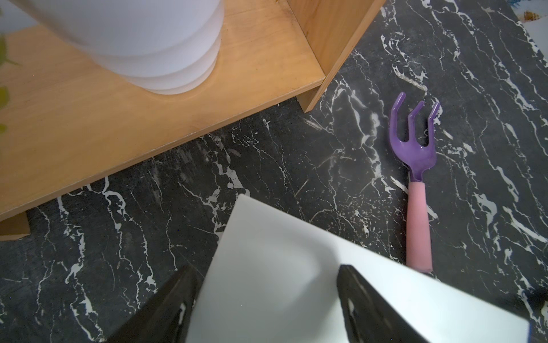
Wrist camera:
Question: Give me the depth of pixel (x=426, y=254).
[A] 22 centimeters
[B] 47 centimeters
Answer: A

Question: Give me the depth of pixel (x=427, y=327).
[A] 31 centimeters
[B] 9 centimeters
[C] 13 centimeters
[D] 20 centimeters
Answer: B

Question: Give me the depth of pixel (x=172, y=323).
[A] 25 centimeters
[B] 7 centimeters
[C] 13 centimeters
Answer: B

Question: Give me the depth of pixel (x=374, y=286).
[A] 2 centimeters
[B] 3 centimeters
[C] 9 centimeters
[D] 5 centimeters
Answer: C

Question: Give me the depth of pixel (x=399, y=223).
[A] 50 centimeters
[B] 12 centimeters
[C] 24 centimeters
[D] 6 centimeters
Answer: C

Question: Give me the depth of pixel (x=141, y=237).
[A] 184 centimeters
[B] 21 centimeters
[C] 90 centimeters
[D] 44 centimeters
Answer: B

